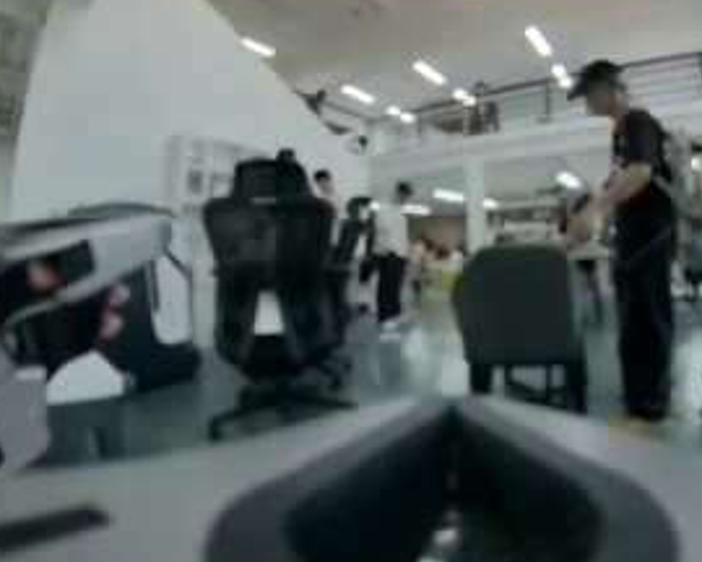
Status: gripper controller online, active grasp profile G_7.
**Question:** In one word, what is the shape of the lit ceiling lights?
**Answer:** Rectangular

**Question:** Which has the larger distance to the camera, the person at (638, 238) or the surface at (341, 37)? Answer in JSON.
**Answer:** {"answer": "surface at (341, 37)"}

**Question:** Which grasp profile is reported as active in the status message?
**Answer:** The active grasp profile is G_7.

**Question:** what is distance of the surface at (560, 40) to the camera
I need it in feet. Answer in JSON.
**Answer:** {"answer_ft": 16.2}

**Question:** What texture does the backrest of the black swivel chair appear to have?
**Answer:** The backrest appears to have a mesh texture.

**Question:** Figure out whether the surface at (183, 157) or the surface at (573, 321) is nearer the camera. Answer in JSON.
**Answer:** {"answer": "surface at (573, 321)"}

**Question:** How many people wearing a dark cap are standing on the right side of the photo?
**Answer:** One person

